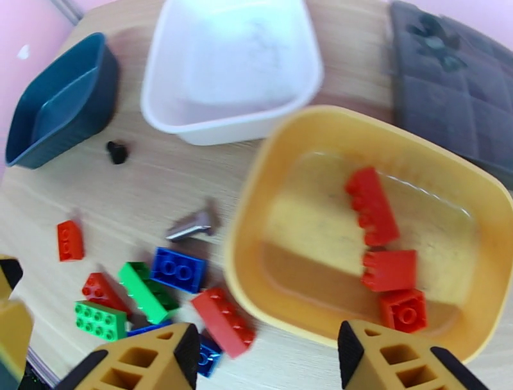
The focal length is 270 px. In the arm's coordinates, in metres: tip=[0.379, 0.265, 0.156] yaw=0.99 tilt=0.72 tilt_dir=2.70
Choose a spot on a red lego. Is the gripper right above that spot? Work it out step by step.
Red lego: at (225, 325)
Going straight down, the gripper lands at: (287, 295)
Offset right in the image ≈ -0.051 m
Offset up in the image ≈ -0.025 m
Image right, in the arm's axes = (cos(yaw), sin(yaw)) = (cos(0.99), sin(0.99)) = (0.549, 0.836)
Image up, in the arm's axes = (-sin(yaw), cos(yaw)) = (-0.836, 0.549)
Move = offset right × image right + offset up × image up = -0.051 × (0.549, 0.836) + (-0.025) × (-0.836, 0.549) = (-0.007, -0.056) m
Goal = tip + move = (0.379, 0.265) + (-0.007, -0.056) = (0.372, 0.209) m
Length of the move = √((-0.007)² + (-0.056)²) = 0.056 m
Lined up (within 0.02 m)? 0.056 ≥ 0.02, so no
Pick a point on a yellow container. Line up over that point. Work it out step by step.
Yellow container: at (294, 248)
Going straight down, the gripper lands at: (287, 295)
Offset right in the image ≈ 0.006 m
Offset up in the image ≈ 0.041 m
Image right, in the arm's axes = (cos(yaw), sin(yaw)) = (cos(0.99), sin(0.99)) = (0.549, 0.836)
Image up, in the arm's axes = (-sin(yaw), cos(yaw)) = (-0.836, 0.549)
Move = offset right × image right + offset up × image up = 0.006 × (0.549, 0.836) + 0.041 × (-0.836, 0.549) = (-0.031, 0.028) m
Goal = tip + move = (0.379, 0.265) + (-0.031, 0.028) = (0.348, 0.293) m
Length of the move = √((-0.031)² + 0.028²) = 0.042 m
Already lined up (within 0.02 m)? 0.042 ≥ 0.02, so no
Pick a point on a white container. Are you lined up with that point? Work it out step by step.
White container: at (232, 65)
Going straight down, the gripper lands at: (287, 295)
Offset right in the image ≈ -0.056 m
Offset up in the image ≈ 0.248 m
Image right, in the arm's axes = (cos(yaw), sin(yaw)) = (cos(0.99), sin(0.99)) = (0.549, 0.836)
Image up, in the arm's axes = (-sin(yaw), cos(yaw)) = (-0.836, 0.549)
Move = offset right × image right + offset up × image up = -0.056 × (0.549, 0.836) + 0.248 × (-0.836, 0.549) = (-0.238, 0.089) m
Goal = tip + move = (0.379, 0.265) + (-0.238, 0.089) = (0.141, 0.354) m
Length of the move = √((-0.238)² + 0.089²) = 0.254 m
Lined up (within 0.02 m)? 0.254 ≥ 0.02, so no
